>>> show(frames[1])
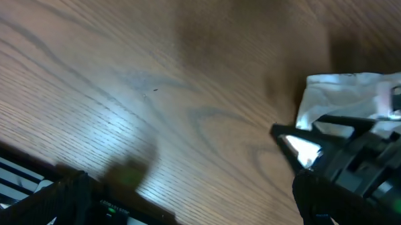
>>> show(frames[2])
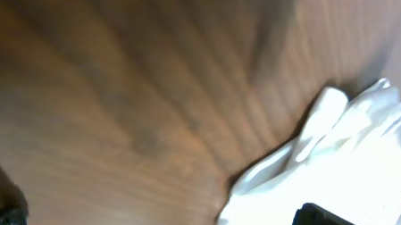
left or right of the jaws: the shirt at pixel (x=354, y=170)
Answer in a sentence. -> Pretty sure it's right.
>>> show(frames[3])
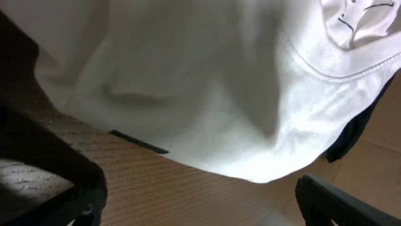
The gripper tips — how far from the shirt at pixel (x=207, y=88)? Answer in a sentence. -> I estimate 1.8 in.
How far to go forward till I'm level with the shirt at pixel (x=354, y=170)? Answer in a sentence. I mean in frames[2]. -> That'd be 2.9 in.
